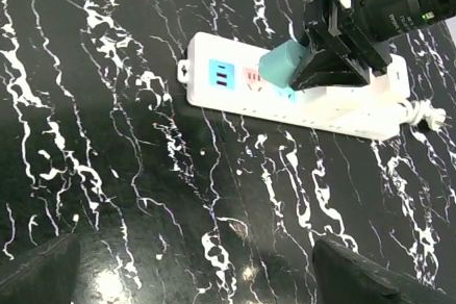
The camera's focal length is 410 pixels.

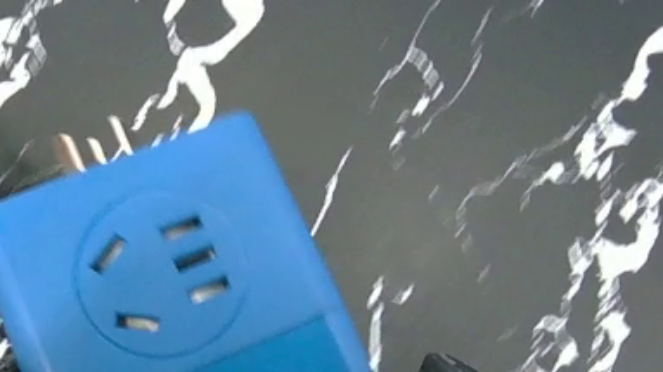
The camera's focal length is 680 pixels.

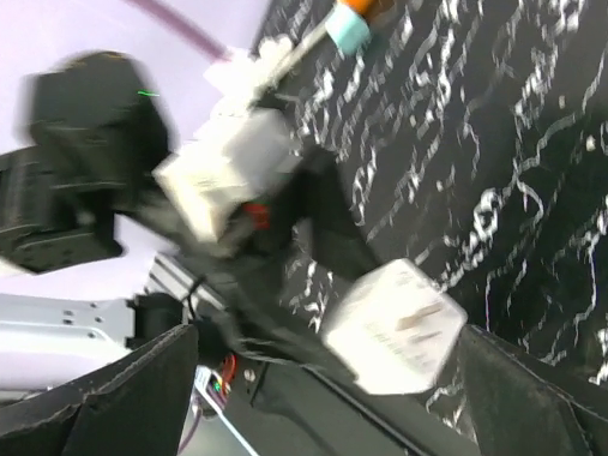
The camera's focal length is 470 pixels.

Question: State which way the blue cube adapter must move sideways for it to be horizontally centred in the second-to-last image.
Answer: right

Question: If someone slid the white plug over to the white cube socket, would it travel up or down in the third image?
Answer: up

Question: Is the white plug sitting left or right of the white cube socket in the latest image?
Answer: right

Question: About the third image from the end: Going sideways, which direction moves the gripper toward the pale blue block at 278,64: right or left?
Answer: right

